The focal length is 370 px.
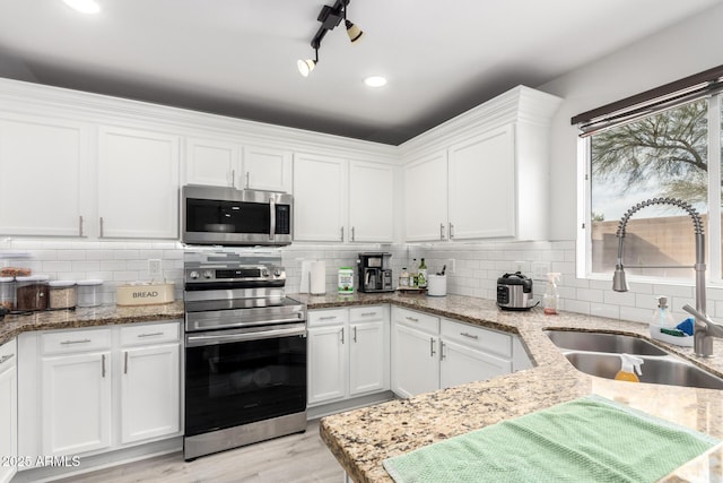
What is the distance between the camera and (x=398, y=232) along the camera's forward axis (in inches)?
139

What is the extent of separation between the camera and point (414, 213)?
11.1 feet

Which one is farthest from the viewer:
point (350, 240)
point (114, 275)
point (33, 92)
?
point (350, 240)

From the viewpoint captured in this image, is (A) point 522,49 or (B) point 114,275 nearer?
(A) point 522,49

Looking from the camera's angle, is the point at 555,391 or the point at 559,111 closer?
the point at 555,391

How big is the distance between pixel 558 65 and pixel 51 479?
387 cm

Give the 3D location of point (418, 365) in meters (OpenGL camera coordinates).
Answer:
(0.42, -0.92, -2.77)

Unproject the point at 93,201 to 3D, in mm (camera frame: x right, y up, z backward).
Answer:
(-1771, 261, -2475)

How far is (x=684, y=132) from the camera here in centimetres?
198

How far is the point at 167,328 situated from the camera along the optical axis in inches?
91.7

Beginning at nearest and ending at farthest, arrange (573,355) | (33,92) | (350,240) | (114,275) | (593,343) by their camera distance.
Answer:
(573,355), (593,343), (33,92), (114,275), (350,240)

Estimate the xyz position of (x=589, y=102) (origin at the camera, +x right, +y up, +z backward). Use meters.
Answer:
(1.42, 0.87, -2.34)

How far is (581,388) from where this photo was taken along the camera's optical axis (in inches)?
41.4

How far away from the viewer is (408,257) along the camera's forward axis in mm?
3893

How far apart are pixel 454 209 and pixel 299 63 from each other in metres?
1.61

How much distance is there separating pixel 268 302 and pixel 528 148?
2.11 metres

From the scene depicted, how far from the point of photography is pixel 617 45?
2.13m

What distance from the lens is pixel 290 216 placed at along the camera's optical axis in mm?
2932

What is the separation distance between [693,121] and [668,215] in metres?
0.49

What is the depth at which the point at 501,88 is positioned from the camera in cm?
271

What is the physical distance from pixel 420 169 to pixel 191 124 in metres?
1.86

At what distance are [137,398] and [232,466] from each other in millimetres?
703

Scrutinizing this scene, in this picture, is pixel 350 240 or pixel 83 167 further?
pixel 350 240
